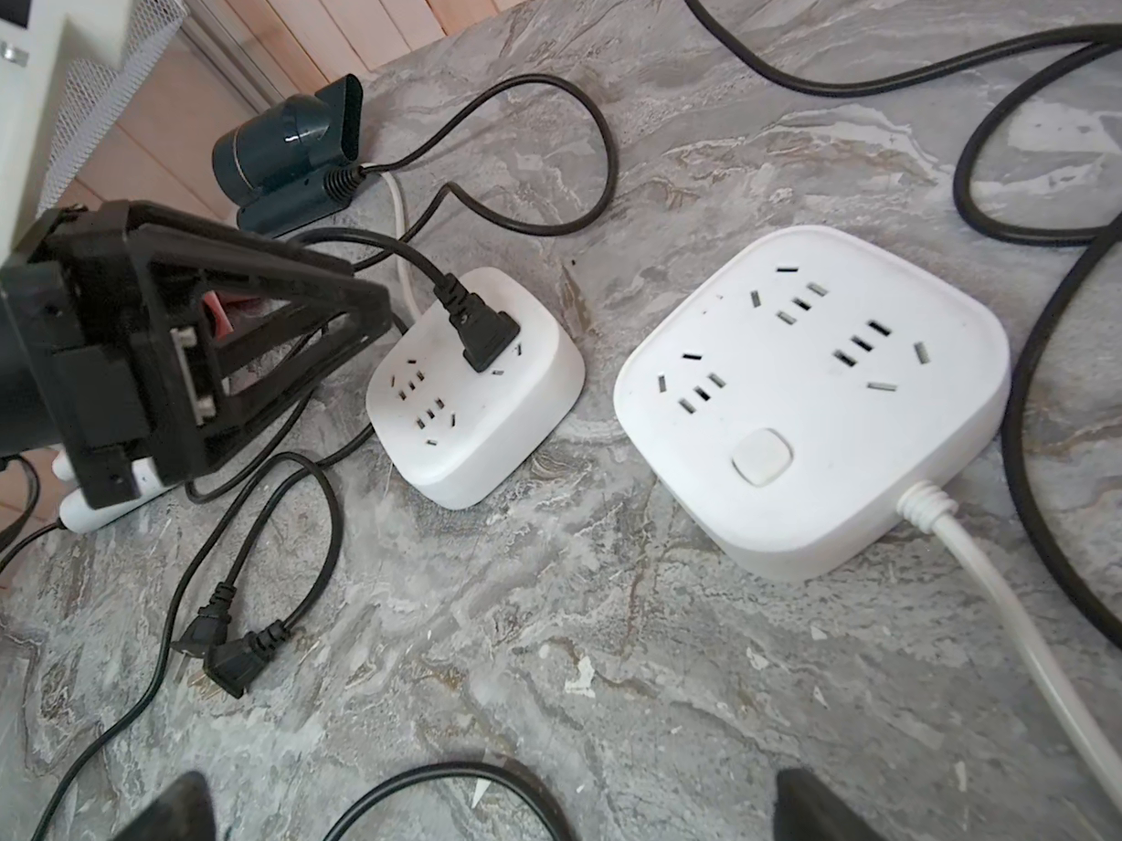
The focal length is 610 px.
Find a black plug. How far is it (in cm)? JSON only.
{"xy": [207, 631], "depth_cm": 33.7}
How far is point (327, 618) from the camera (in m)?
0.313
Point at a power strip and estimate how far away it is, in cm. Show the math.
Pixel: (463, 422)
Opposite edges: (395, 464), (548, 311)
Span in the image = √((548 − 395)² + (464 − 311)²) = 216 px
Real span ≈ 9.6 cm
Depth = focal length × real span / span in the image = 610 × 9.6 / 216 = 27.1 cm
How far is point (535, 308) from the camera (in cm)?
28.1
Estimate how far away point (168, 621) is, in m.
0.376
